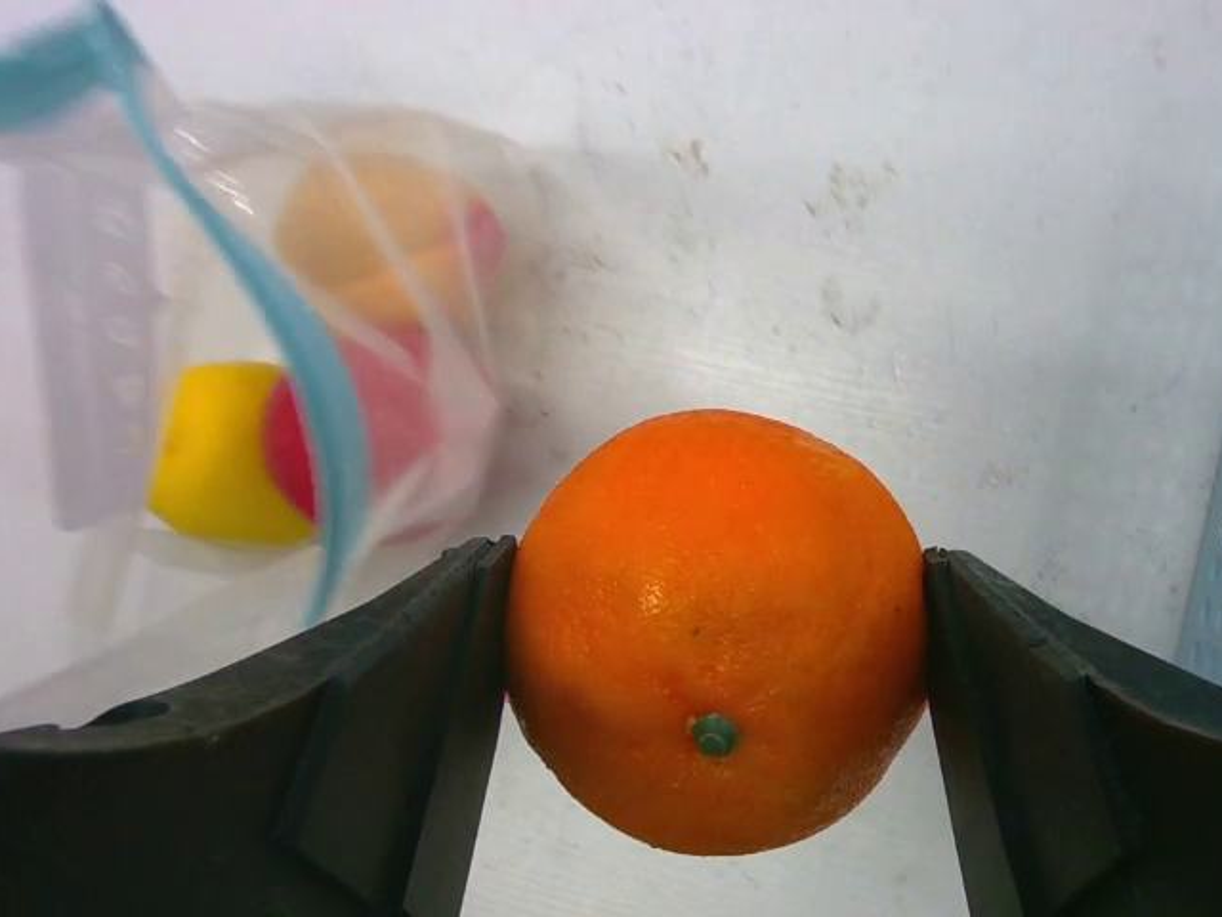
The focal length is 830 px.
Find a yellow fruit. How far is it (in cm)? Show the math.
Location: (218, 501)
Endpoints: (229, 541), (237, 363)
Apparent size = √((237 - 229)² + (541 - 363)²) = 178 px
True size ≈ 6.8 cm
Depth = focal length × true size / apparent size = 830 × 6.8 / 178 = 31.7 cm
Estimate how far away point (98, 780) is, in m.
0.049
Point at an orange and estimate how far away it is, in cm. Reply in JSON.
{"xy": [718, 587], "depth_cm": 11.8}
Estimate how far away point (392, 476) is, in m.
0.264
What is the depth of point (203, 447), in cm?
29.8
